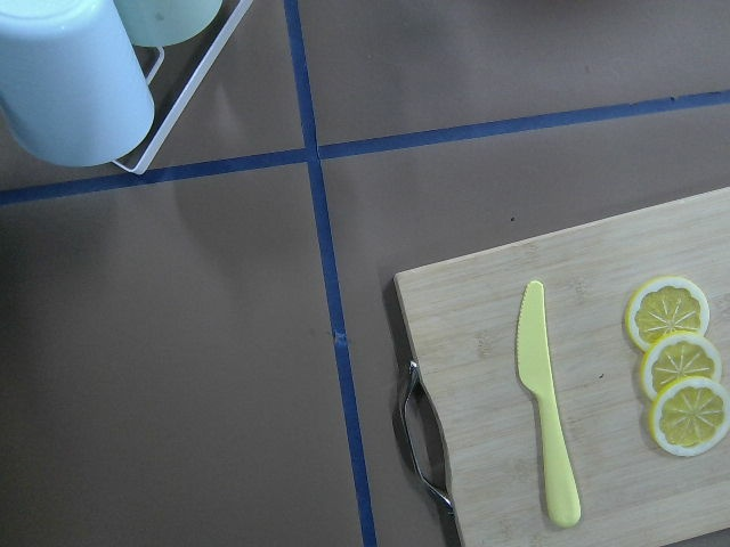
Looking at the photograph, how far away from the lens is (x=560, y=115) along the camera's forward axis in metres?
0.388

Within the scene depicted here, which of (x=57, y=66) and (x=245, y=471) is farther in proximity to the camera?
(x=245, y=471)

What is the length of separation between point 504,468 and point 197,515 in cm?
22.4

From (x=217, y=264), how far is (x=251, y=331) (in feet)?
0.176

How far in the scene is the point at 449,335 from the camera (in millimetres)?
377

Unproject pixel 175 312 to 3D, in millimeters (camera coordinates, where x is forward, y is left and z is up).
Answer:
(383, 137, -26)

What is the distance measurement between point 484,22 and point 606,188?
151mm

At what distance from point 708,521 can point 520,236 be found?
252mm

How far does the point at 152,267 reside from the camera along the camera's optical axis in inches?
15.03

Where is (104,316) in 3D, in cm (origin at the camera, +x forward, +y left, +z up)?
(38.1, 18.7, -2.8)

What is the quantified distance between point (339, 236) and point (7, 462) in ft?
0.945

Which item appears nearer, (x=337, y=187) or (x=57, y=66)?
(x=57, y=66)

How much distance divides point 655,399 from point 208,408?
1.052 feet

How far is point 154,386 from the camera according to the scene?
0.382 metres

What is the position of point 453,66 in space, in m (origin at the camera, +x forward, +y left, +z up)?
(0.386, -0.064, 0.153)

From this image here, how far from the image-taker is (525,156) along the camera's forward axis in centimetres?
38.7

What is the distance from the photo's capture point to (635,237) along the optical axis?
37.9 cm

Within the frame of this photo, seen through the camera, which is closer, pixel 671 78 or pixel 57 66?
pixel 57 66

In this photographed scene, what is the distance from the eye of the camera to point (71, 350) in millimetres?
380

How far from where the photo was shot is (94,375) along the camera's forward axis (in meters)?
0.380

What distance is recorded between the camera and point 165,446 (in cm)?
38.3
